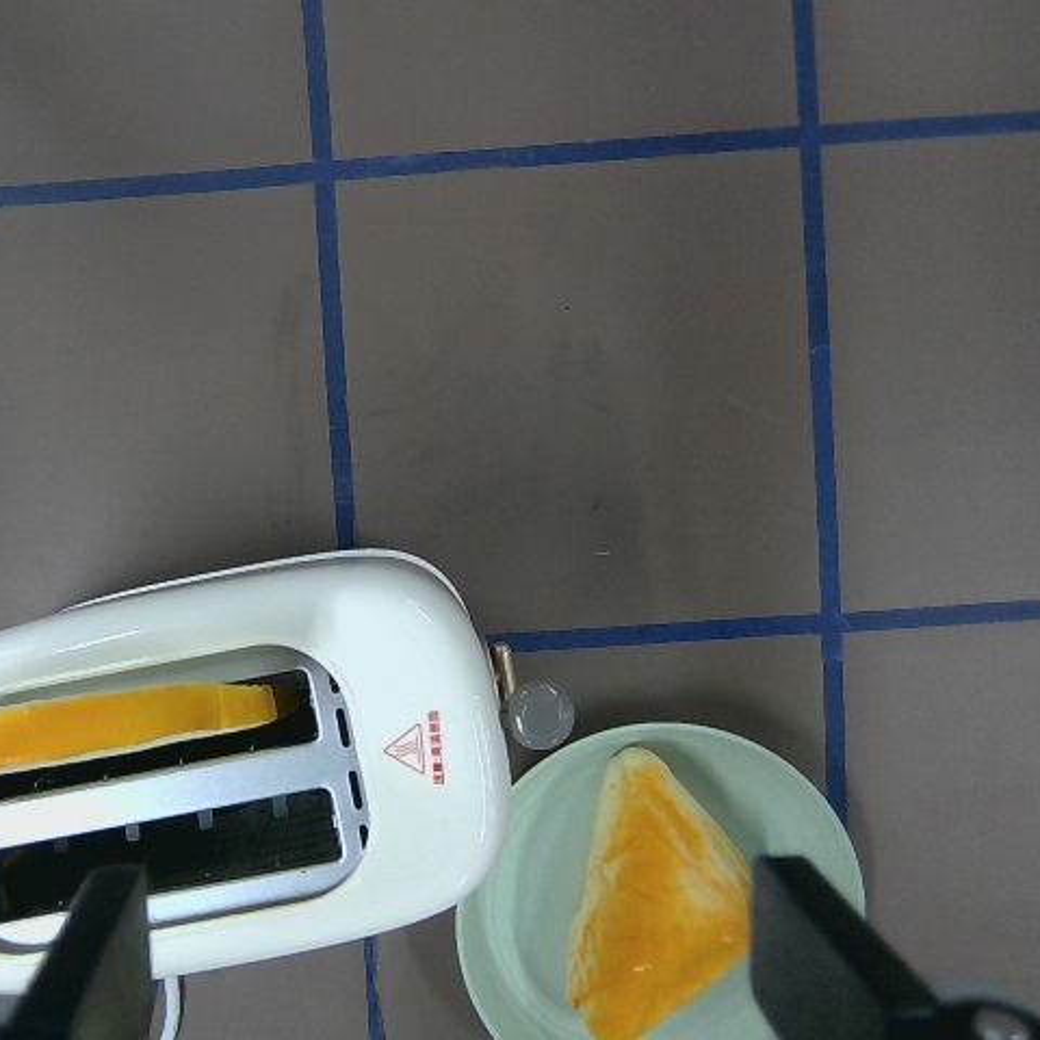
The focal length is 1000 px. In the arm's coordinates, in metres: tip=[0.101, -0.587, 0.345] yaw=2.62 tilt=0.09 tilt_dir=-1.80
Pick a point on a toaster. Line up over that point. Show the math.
Toaster: pixel (419, 653)
Going straight down, the gripper lands at: (420, 688)
Error right in the image ≈ -0.001 m
Error up in the image ≈ 0.011 m
Image right, in the arm's axes = (cos(yaw), sin(yaw)) = (cos(2.62), sin(2.62)) = (-0.867, 0.498)
Image up, in the arm's axes = (-sin(yaw), cos(yaw)) = (-0.498, -0.867)
Move = error right · image right + error up · image up = -0.001 · (-0.867, 0.498) + 0.011 · (-0.498, -0.867) = (-0.005, -0.010) m
Target = tip + move = (0.101, -0.587) + (-0.005, -0.010) = (0.096, -0.597) m
Distance to move = √((-0.005)² + (-0.010)²) = 0.011 m
Lined up before the move (within 0.02 m)? 0.011 < 0.02, so yes
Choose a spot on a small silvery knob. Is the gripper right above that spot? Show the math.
Small silvery knob: pixel (542, 711)
Going straight down, the gripper lands at: (420, 688)
Error right in the image ≈ 0.044 m
Error up in the image ≈ -0.012 m
Image right, in the arm's axes = (cos(yaw), sin(yaw)) = (cos(2.62), sin(2.62)) = (-0.867, 0.498)
Image up, in the arm's axes = (-sin(yaw), cos(yaw)) = (-0.498, -0.867)
Move = error right · image right + error up · image up = 0.044 · (-0.867, 0.498) + (-0.012) · (-0.498, -0.867) = (-0.032, 0.032) m
Target = tip + move = (0.101, -0.587) + (-0.032, 0.032) = (0.069, -0.555) m
Distance to move = √((-0.032)² + 0.032²) = 0.045 m
Lined up (within 0.02 m)? 0.045 ≥ 0.02, so no
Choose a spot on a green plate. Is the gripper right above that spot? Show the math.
Green plate: pixel (527, 913)
Going straight down, the gripper lands at: (420, 688)
Error right in the image ≈ 0.056 m
Error up in the image ≈ -0.146 m
Image right, in the arm's axes = (cos(yaw), sin(yaw)) = (cos(2.62), sin(2.62)) = (-0.867, 0.498)
Image up, in the arm's axes = (-sin(yaw), cos(yaw)) = (-0.498, -0.867)
Move = error right · image right + error up · image up = 0.056 · (-0.867, 0.498) + (-0.146) · (-0.498, -0.867) = (0.024, 0.154) m
Target = tip + move = (0.101, -0.587) + (0.024, 0.154) = (0.125, -0.433) m
Distance to move = √(0.024² + 0.154²) = 0.156 m
Lined up (within 0.02 m)? 0.156 ≥ 0.02, so no
